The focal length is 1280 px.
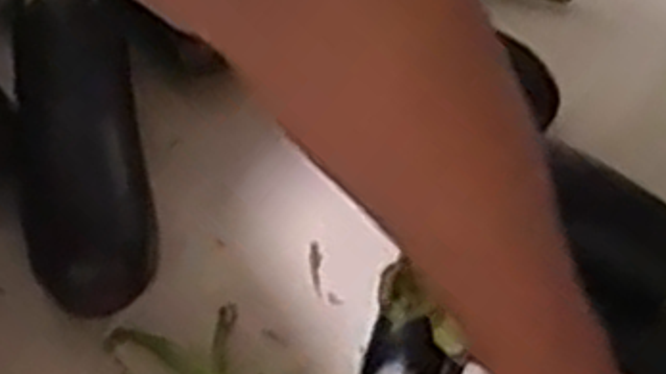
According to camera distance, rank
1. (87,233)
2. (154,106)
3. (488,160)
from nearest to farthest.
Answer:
1. (488,160)
2. (87,233)
3. (154,106)

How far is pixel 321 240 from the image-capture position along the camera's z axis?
0.66m

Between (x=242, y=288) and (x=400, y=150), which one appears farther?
(x=242, y=288)

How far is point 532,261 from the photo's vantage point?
1.334ft

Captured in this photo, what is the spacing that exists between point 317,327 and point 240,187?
86mm

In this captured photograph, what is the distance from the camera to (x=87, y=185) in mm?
635

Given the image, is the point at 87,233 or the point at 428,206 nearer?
the point at 428,206

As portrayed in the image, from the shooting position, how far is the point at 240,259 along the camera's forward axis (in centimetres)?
67.5

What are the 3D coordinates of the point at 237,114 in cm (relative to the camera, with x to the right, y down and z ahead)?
(-5.1, -3.8, 68.1)

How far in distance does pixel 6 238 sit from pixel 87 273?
2.77 inches

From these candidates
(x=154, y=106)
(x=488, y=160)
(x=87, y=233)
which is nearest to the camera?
(x=488, y=160)

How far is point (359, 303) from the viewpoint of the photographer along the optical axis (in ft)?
2.14

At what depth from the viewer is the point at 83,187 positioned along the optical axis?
0.64 m

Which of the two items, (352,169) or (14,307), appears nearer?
(352,169)

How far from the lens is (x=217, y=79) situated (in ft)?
2.25

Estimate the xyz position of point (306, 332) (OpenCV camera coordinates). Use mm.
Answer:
(-14, 76, 659)

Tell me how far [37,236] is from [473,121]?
31.2cm

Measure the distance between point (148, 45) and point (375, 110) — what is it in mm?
340

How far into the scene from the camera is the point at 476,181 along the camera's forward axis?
1.264ft

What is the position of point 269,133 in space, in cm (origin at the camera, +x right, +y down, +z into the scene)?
(-3.3, -2.8, 67.6)

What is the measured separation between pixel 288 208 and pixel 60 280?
0.412ft

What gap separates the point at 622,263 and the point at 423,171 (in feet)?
0.89

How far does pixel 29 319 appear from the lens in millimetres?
644
